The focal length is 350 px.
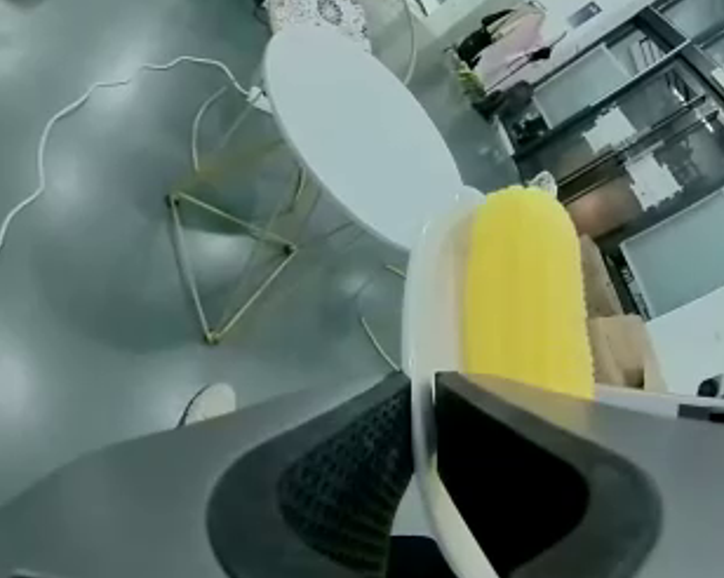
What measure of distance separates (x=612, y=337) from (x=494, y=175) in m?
2.011

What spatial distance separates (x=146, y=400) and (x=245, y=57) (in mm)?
1381

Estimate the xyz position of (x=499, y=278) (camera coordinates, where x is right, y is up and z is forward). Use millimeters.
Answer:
(53, 3, 133)

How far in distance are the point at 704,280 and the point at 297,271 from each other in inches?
142.08

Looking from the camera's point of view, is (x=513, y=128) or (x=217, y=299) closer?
(x=217, y=299)

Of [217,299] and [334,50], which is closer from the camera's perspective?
[334,50]

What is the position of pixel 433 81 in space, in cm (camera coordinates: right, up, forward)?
(73.4, 221.3, 331.0)

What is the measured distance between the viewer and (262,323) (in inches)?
40.64

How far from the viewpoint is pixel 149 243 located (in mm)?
869

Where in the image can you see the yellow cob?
(518,299)

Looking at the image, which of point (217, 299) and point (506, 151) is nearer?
point (217, 299)

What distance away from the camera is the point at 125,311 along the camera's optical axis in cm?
78.6

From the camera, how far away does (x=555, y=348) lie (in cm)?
12.6

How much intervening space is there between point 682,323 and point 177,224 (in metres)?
3.584

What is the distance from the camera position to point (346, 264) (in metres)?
1.346

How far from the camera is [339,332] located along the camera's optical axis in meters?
1.215

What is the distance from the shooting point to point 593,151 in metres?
3.370

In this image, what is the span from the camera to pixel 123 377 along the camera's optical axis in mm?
739
